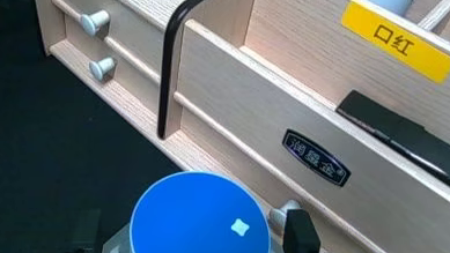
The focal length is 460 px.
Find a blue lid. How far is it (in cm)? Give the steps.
Pixel: (200, 239)
Opposite edges: (130, 237), (270, 237)
Apparent size = 270 - 130 = 140 px
Real size: about 5.3 cm
Depth = focal length * real size / apparent size = 460 * 5.3 / 140 = 17.4 cm
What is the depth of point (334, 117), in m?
0.171
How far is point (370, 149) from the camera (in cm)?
16.3
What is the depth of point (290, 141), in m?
0.190
